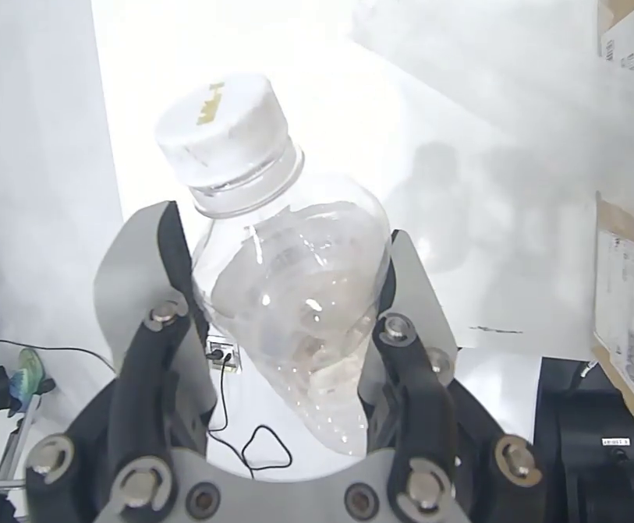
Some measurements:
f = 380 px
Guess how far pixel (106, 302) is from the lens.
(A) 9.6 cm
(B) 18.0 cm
A
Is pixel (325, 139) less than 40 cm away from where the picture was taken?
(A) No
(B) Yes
B
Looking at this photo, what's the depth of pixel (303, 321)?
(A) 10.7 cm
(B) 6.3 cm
A
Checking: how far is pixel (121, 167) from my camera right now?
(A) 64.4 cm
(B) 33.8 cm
B
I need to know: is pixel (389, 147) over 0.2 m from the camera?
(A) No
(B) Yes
B
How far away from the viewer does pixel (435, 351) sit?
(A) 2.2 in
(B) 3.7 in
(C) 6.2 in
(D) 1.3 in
B
